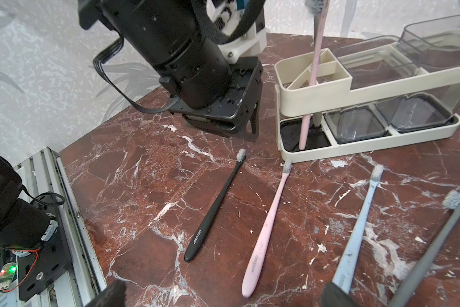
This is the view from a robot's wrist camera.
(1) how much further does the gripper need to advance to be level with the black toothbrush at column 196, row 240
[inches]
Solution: 5.4 in.
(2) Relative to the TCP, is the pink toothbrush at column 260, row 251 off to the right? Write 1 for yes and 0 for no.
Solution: 1
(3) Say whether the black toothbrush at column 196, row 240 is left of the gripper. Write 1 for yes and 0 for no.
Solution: 1
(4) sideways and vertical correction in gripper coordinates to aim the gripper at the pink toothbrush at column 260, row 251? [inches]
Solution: Right: 1.8 in, down: 3.5 in.
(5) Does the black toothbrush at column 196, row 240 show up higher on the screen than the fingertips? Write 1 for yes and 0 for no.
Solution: 1.
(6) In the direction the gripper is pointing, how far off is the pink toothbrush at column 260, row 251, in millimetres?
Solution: 110 mm.
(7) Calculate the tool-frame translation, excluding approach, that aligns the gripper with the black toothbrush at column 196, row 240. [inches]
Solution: Left: 1.3 in, down: 3.9 in.
